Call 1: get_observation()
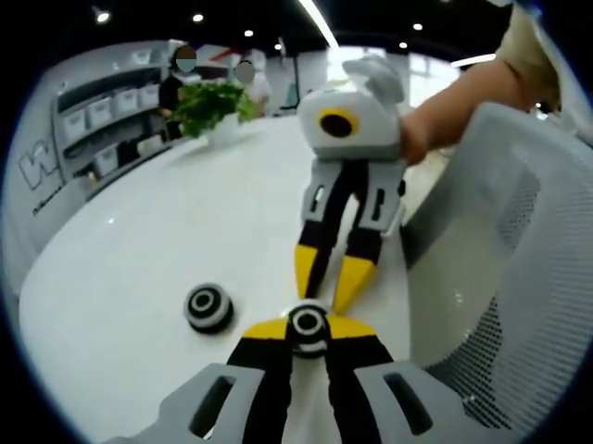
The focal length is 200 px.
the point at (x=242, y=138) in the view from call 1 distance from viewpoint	787 millimetres
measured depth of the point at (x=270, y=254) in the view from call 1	203 millimetres
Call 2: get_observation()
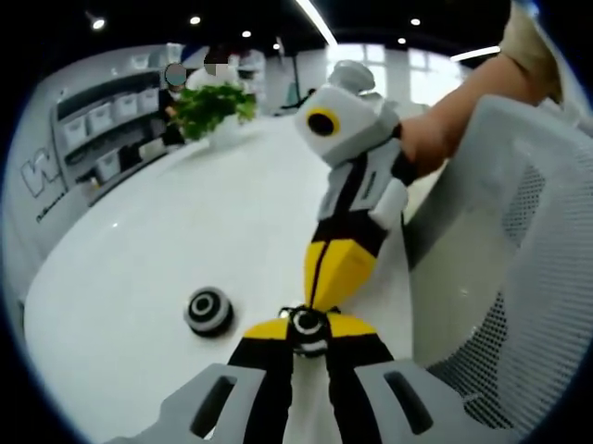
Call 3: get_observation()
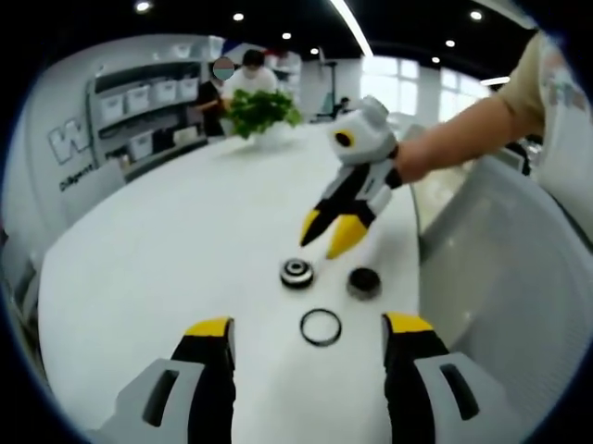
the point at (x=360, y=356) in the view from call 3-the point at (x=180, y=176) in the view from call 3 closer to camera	the point at (x=360, y=356) in the view from call 3
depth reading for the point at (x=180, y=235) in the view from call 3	332 millimetres
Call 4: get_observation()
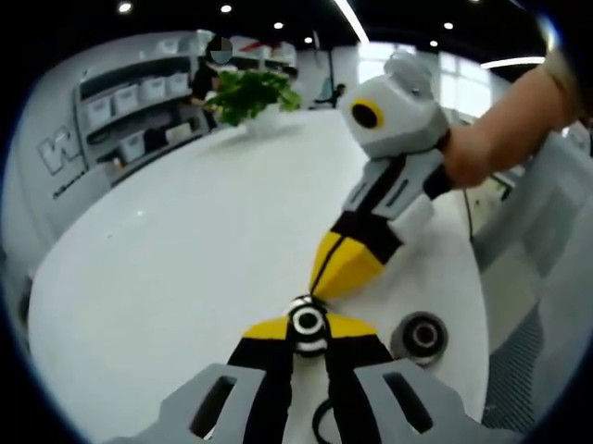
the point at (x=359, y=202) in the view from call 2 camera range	121 millimetres
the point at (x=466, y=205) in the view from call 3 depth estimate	225 millimetres
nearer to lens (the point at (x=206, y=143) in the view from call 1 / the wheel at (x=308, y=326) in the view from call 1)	the wheel at (x=308, y=326) in the view from call 1
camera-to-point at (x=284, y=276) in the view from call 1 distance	179 millimetres
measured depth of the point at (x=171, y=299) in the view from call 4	157 millimetres
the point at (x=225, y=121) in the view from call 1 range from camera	639 millimetres
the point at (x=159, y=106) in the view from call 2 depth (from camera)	1413 millimetres
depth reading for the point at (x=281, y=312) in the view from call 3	210 millimetres
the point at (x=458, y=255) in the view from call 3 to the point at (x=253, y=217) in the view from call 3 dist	361 millimetres
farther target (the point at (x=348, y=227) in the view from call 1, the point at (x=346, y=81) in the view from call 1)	the point at (x=348, y=227) in the view from call 1
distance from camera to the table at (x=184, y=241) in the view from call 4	227 millimetres
